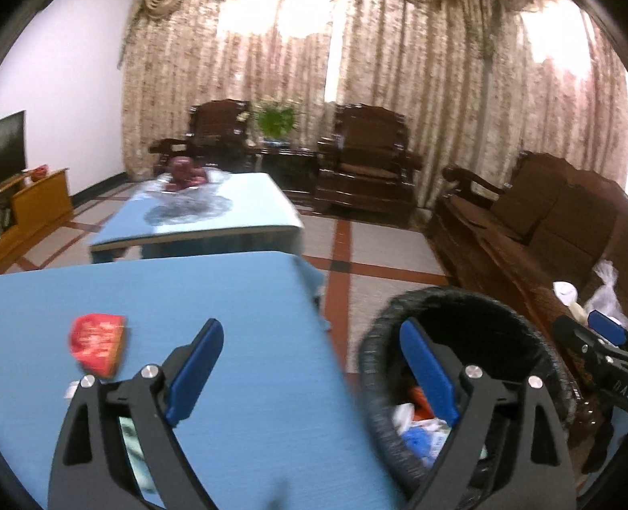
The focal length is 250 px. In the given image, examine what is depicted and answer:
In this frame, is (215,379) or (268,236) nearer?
(215,379)

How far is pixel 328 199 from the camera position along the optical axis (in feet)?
6.472

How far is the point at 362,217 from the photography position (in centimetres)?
205.8

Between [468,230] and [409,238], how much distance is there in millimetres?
632

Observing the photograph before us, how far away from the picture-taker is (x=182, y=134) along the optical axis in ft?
8.576

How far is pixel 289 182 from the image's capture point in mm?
2214

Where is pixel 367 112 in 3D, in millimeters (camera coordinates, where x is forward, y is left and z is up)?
(2189, -546, 1461)

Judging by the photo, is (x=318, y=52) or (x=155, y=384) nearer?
(x=155, y=384)

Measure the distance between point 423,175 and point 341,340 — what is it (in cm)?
228.7

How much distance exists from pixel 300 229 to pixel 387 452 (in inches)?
20.59

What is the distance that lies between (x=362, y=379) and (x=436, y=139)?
2799mm

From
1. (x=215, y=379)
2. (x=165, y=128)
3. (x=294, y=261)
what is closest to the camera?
(x=215, y=379)

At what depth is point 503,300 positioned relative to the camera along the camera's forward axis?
2.611 ft

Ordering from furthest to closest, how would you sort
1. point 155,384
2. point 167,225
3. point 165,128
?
1. point 165,128
2. point 167,225
3. point 155,384

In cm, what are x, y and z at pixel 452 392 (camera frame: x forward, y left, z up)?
(6.2, -4.5, -4.5)

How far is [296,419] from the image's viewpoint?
0.678 ft

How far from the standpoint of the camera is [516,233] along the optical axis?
1.202 m

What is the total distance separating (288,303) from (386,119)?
244.9cm

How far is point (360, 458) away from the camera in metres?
0.171

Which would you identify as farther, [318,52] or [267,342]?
[318,52]

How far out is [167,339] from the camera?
0.270 metres

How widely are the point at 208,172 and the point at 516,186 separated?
79.49 inches

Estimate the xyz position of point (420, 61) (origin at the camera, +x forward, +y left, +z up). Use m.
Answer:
(1.874, -1.152, 2.098)
